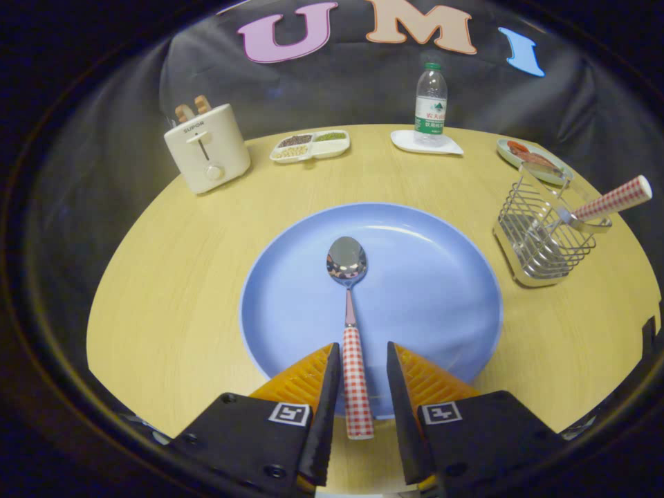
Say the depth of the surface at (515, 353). Approx. 124 millimeters
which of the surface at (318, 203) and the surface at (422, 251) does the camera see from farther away The surface at (318, 203)
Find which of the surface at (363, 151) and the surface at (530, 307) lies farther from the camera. The surface at (363, 151)
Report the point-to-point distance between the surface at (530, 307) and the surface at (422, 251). Approx. 131 millimeters
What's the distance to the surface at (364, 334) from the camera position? Approx. 163 millimeters
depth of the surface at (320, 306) Approx. 186 millimeters
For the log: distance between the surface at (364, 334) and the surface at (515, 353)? Approx. 136 millimeters
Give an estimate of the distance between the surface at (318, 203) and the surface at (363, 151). Approx. 198 millimeters
